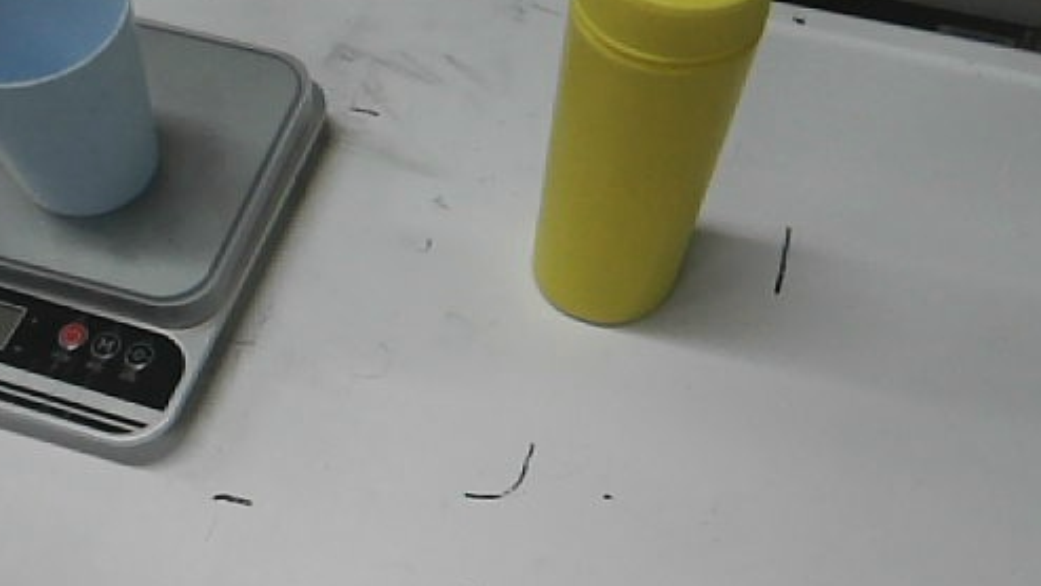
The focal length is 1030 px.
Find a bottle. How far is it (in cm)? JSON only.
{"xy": [664, 26], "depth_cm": 31.0}
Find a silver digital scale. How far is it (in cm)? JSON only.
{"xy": [74, 331], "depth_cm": 42.1}
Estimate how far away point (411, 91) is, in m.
0.52
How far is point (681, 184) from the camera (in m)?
0.37
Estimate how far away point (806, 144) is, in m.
0.50
